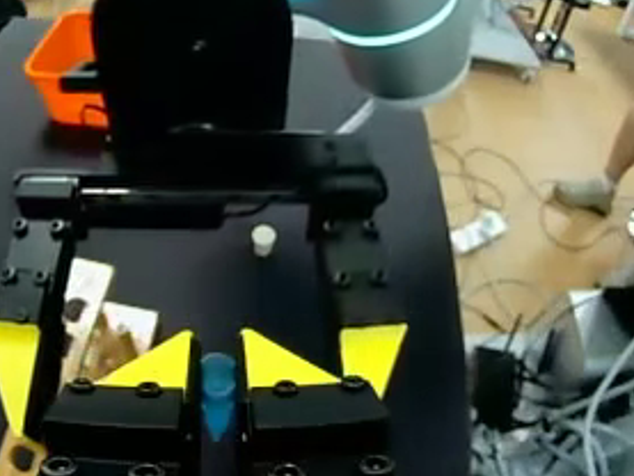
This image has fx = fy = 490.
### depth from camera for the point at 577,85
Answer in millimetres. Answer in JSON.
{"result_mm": 2321}

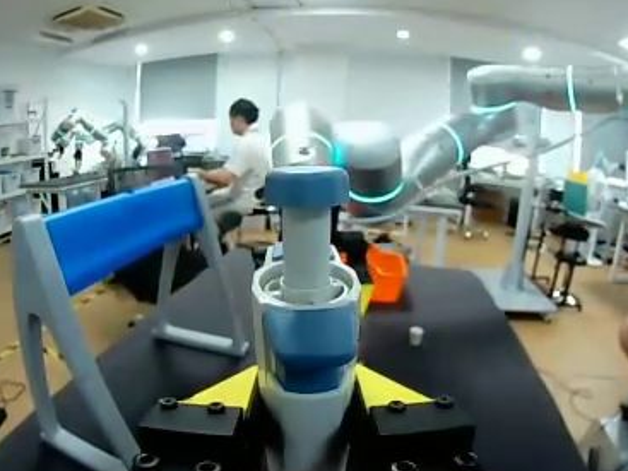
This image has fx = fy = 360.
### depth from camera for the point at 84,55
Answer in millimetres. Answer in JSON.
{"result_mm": 4274}

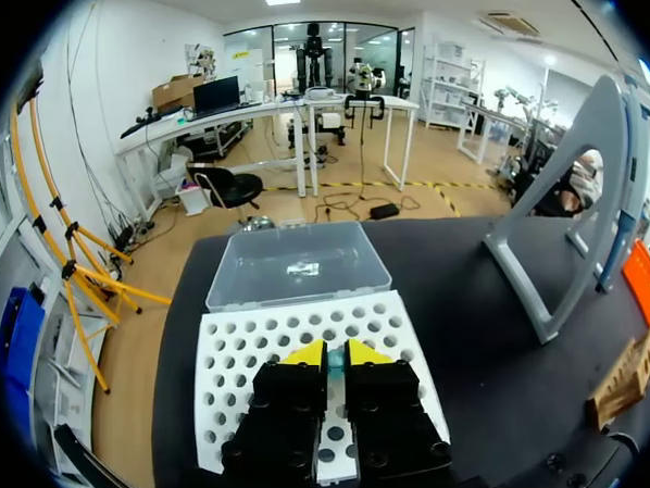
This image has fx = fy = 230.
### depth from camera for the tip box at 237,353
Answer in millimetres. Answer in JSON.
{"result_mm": 112}

